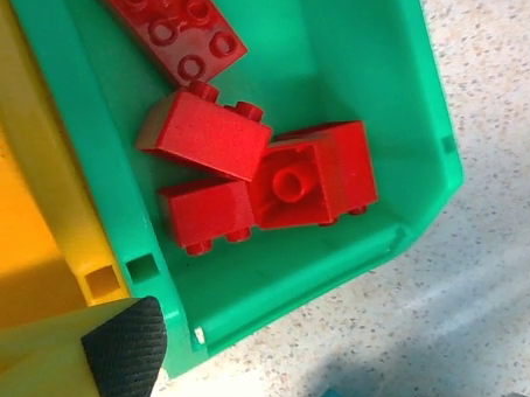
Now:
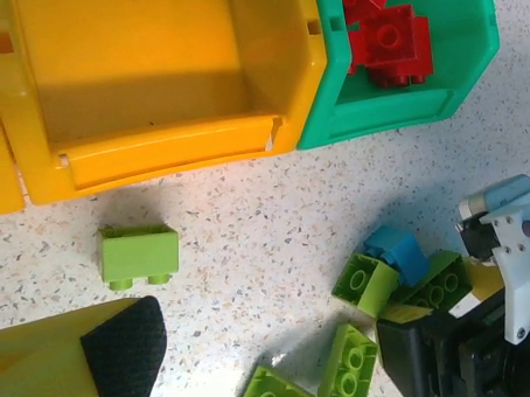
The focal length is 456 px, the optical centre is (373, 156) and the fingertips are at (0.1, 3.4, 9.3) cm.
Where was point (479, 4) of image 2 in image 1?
[426, 121]
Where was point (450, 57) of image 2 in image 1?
[395, 184]
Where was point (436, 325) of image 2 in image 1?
out of view
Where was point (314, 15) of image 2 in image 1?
[101, 262]
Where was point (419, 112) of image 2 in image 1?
[359, 262]
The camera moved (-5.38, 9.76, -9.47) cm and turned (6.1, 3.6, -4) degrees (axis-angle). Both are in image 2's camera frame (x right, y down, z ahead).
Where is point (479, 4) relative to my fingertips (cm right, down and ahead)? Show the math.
Same point in image 1: (426, 121)
Lens distortion: small
Without the rotation = (426, 121) rotated by (-6.1, -3.6, 4) degrees = (398, 172)
Shift in y = 172 - 4 = 168 px
Pixels from centre = 172 - 156 = 16 px
Depth = (focal length * move down - pixels from centre * move ahead) / shift = (456 * 9.76 - 16 * (-9.47)) / 168 = (4450.56 - (-151.52)) / 168 = 4602.08 / 168 = 27.4 cm
Right of the camera = (x - centre x) * depth / focal length = (479 - 373) * 27.4 / 456 = 6.4 cm
Down from the camera = (y - centre y) * depth / focal length = (4 - 156) * 27.4 / 456 = -9.1 cm
Offset = (right, down, depth) - fingertips = (6.4, -9.1, 27.4) - (0.1, 3.4, 9.3) = (6.3, -12.5, 18.1) cm
Between the fingers? no
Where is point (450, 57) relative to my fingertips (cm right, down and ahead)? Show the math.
Same point in image 1: (395, 184)
Lens distortion: small
Without the rotation = (395, 184) rotated by (-6.1, -3.6, 4) degrees = (363, 234)
Shift in y = 234 - 57 = 177 px
Pixels from centre = 234 - 156 = 78 px
Depth = (focal length * move down - pixels from centre * move ahead) / shift = (456 * 9.76 - 78 * (-9.47)) / 177 = (4450.56 - (-738.66)) / 177 = 5189.22 / 177 = 29.3 cm
Right of the camera = (x - centre x) * depth / focal length = (450 - 373) * 29.3 / 456 = 4.9 cm
Down from the camera = (y - centre y) * depth / focal length = (57 - 156) * 29.3 / 456 = -6.4 cm
Offset = (right, down, depth) - fingertips = (4.9, -6.4, 29.3) - (0.1, 3.4, 9.3) = (4.8, -9.8, 20.0) cm
Between the fingers? no
